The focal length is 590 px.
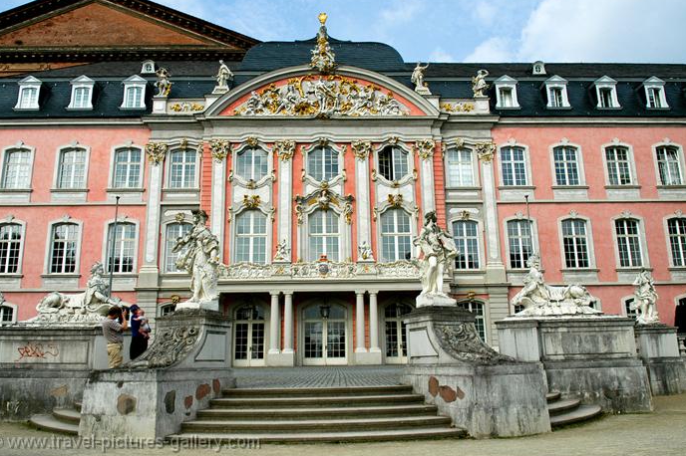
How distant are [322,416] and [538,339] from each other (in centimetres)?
555

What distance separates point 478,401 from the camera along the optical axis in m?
8.95

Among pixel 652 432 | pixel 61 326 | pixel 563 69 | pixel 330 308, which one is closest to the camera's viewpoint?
pixel 652 432

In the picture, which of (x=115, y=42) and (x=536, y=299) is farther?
(x=115, y=42)

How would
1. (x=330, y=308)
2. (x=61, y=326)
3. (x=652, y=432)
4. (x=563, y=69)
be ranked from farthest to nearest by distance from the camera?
1. (x=563, y=69)
2. (x=330, y=308)
3. (x=61, y=326)
4. (x=652, y=432)

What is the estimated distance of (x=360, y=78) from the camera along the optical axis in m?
28.3

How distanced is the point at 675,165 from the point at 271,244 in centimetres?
2024

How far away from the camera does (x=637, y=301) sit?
16.3 m

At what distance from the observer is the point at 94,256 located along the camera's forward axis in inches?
1044

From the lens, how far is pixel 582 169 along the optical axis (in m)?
28.6

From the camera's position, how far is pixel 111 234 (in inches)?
1058

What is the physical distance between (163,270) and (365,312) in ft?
30.4

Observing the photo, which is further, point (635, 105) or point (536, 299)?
point (635, 105)

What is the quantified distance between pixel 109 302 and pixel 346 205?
1532 cm

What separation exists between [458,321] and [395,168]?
17.8m

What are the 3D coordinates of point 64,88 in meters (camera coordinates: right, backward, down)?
(-14.08, -29.50, -7.08)

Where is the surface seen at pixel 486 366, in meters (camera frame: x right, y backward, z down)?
(2.20, -9.07, 2.14)

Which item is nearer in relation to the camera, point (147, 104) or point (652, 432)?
point (652, 432)

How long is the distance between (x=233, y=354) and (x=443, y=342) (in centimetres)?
1690

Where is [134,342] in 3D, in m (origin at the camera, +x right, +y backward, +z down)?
(-4.13, -11.59, 2.26)

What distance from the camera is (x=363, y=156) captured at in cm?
2757

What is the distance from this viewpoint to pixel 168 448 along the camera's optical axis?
27.1ft

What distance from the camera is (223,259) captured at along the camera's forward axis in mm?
25895
